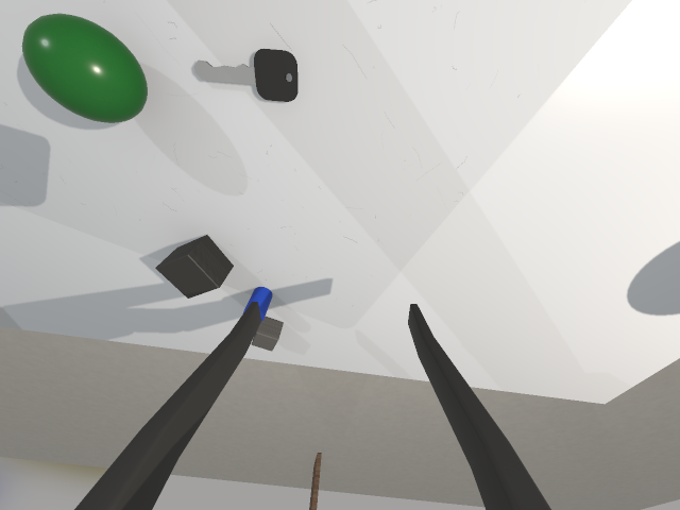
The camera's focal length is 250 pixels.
Looking at this photo, what's the depth of the block at (268,334)? Give it in cm. Digits only. 23.7
The ball at (84,68) closer than 20 cm to the lens? (Y/N) Y.
how far away is the cap at (262,299) from the camera in this shot
Give it in cm. Digits only. 21.7
At what distance from the camera does the surface at (307,390) appear? Give it in cm. Digits only. 182.7
Is the surface at (570,333) located more distant from the camera compared to the surface at (608,102)? (Y/N) Y.
